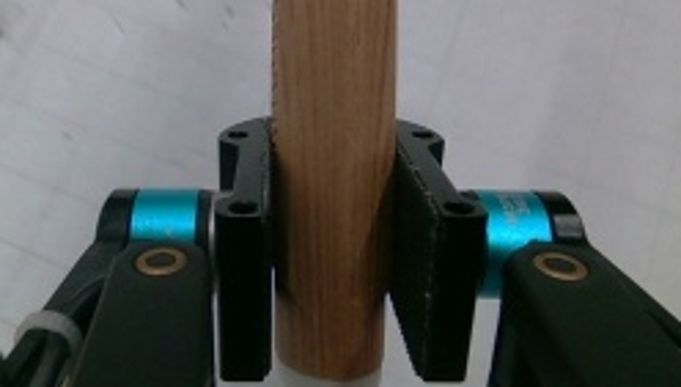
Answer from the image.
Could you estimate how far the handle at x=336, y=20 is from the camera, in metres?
It's 0.078 m away.

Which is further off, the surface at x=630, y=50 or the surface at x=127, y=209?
The surface at x=630, y=50 is further away.

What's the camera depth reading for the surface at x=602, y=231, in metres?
Its depth is about 0.179 m.

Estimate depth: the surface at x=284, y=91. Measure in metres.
Somewhere near 0.083 m.

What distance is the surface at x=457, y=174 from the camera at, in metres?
Estimated at 0.178 m.

